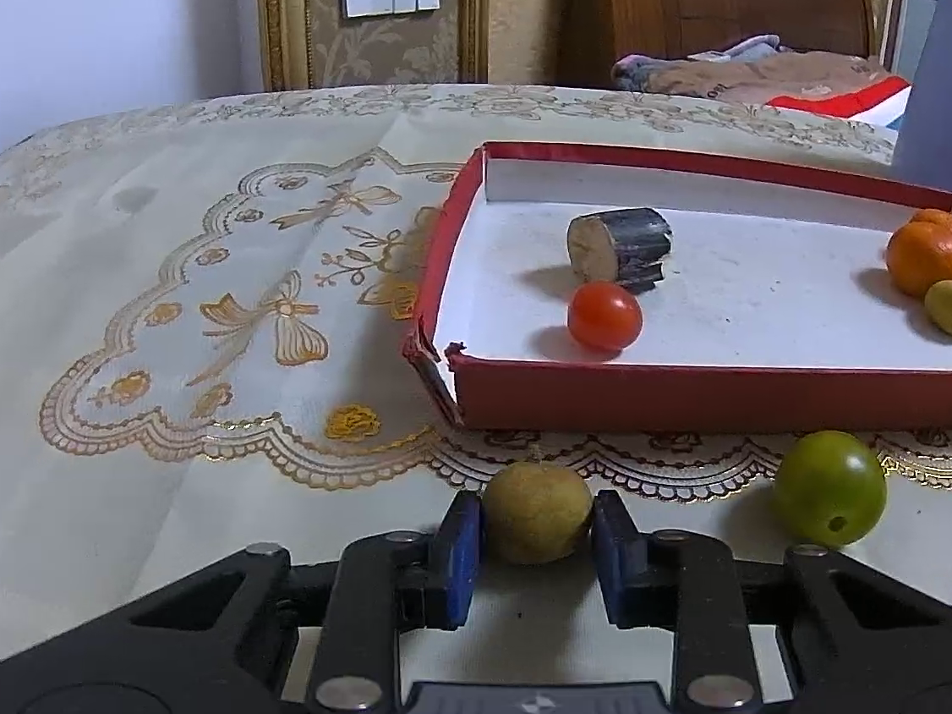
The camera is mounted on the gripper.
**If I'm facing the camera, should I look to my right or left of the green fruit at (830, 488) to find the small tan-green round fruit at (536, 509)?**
Right.

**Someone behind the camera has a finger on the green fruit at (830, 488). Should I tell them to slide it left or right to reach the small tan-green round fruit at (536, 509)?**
Left.

